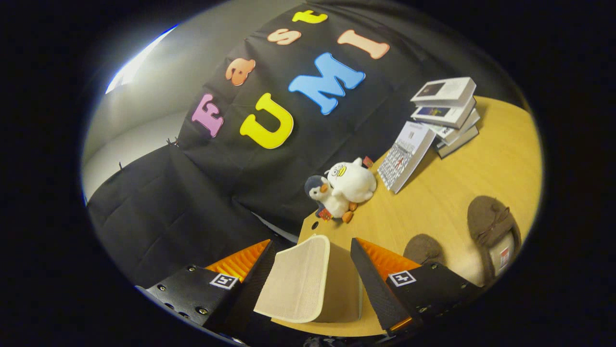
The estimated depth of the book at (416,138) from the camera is 41.6 centimetres.
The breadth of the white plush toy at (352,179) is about 16.7 centimetres.
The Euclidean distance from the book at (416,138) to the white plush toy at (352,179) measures 28.8 centimetres.
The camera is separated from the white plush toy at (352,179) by 57.1 centimetres.
